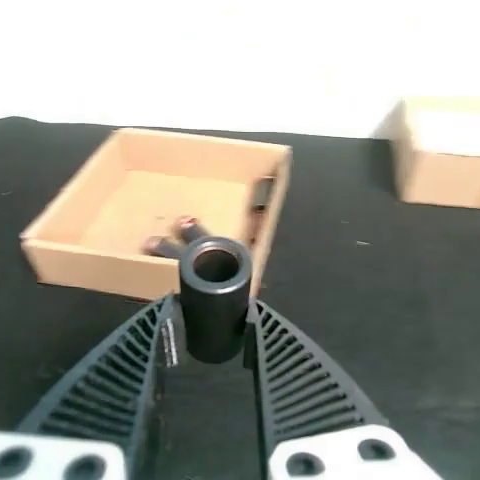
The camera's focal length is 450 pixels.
* **the black sleeve span across:** 0.018 metres
* **nearest to cam (the box|the black sleeve):** the black sleeve
